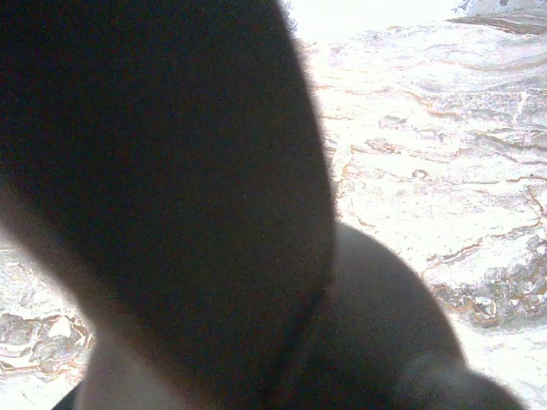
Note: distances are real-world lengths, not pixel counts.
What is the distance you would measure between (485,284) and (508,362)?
0.059 m

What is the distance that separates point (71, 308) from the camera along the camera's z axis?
319 millimetres

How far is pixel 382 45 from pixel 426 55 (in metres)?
0.060

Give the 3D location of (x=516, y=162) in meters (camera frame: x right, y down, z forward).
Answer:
(0.242, -0.043, 0.332)

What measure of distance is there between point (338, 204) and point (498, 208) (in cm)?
14.6

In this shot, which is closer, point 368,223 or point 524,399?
point 524,399

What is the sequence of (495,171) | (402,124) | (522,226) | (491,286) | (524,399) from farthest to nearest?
(402,124), (495,171), (522,226), (491,286), (524,399)

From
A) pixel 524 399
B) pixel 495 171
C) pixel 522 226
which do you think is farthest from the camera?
pixel 495 171

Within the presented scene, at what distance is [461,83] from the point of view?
1.312 feet

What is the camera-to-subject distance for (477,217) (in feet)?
1.008

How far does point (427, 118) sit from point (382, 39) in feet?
0.530

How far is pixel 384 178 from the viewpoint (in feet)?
1.131

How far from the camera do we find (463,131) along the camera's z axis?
0.362 metres

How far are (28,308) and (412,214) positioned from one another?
38.2 centimetres

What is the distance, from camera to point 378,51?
0.454 meters

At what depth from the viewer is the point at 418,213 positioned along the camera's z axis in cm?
31.9

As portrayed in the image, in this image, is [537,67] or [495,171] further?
[537,67]

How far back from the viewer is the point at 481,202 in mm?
314

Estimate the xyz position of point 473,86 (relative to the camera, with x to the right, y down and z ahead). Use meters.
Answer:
(0.237, -0.141, 0.395)

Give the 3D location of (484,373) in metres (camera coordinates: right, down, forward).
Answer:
(0.154, 0.123, 0.243)

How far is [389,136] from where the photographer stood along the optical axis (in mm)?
374

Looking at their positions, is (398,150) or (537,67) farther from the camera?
(537,67)

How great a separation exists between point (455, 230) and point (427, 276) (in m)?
0.054
